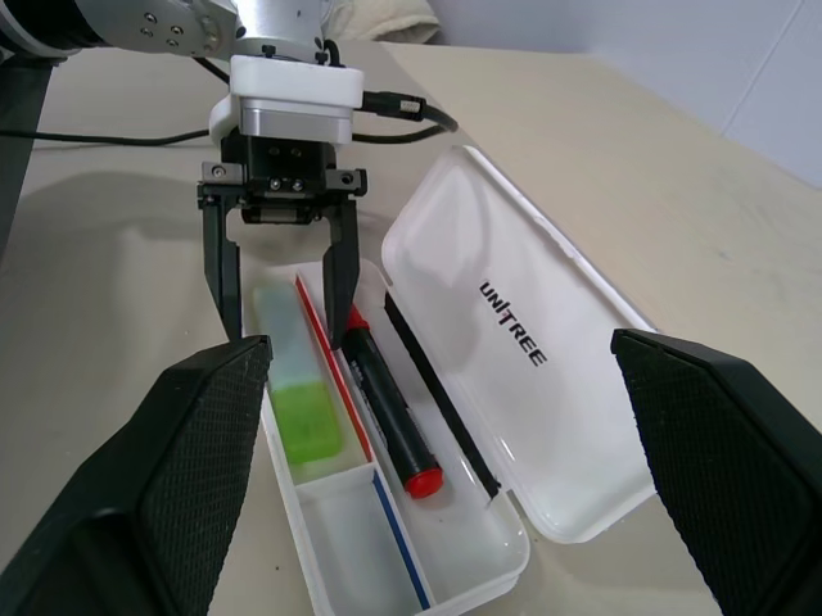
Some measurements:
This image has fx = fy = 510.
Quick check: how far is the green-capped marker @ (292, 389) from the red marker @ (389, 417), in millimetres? 49 mm
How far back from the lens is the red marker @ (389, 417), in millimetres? 242 mm
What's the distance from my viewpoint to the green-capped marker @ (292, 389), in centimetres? 25 cm
